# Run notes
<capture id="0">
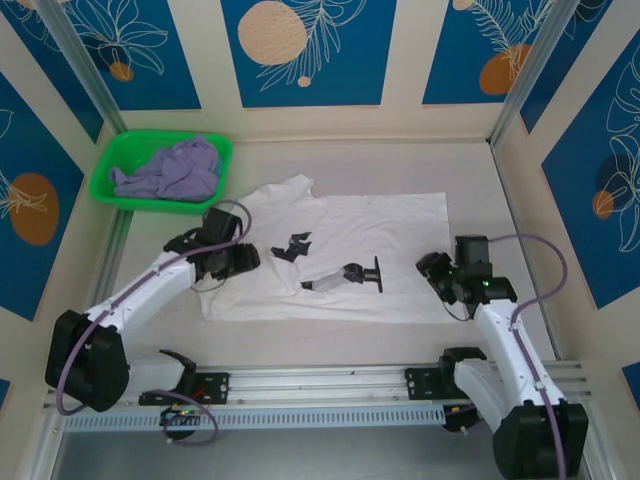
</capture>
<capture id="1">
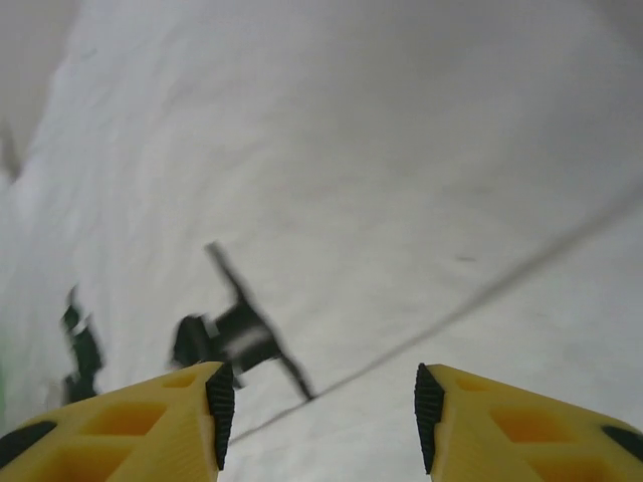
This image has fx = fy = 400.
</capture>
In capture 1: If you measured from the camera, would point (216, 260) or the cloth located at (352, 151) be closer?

The cloth located at (352, 151) is nearer the lens.

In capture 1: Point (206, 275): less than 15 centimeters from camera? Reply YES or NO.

NO

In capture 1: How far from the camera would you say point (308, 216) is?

The camera is 19.9 centimeters from point (308, 216).

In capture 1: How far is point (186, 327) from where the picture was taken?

Around 26.8 centimeters.

